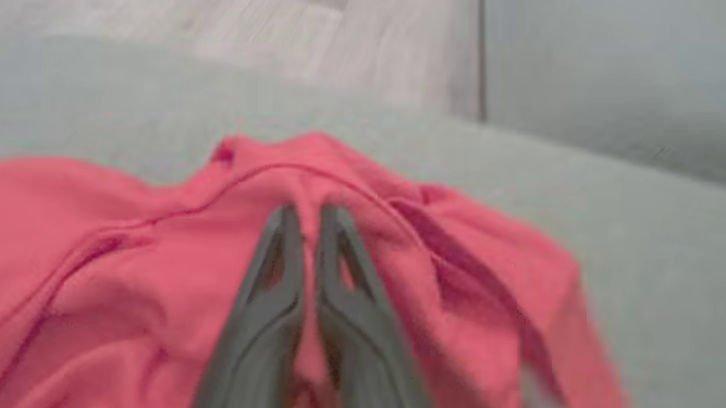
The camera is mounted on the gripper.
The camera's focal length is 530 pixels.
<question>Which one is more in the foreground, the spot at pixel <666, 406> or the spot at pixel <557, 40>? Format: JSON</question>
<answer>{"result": "spot at pixel <666, 406>"}</answer>
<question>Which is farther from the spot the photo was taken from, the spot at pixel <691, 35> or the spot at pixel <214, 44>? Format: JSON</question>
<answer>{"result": "spot at pixel <214, 44>"}</answer>
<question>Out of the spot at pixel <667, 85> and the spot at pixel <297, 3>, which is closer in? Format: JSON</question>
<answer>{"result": "spot at pixel <667, 85>"}</answer>
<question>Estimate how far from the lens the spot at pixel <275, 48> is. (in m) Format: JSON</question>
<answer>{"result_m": 0.954}</answer>
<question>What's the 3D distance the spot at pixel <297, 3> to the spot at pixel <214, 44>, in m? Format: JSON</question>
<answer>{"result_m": 0.236}</answer>
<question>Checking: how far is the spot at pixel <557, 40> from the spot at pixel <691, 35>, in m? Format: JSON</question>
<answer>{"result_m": 0.130}</answer>
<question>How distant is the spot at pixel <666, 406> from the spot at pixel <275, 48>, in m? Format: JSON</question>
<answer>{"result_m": 0.878}</answer>
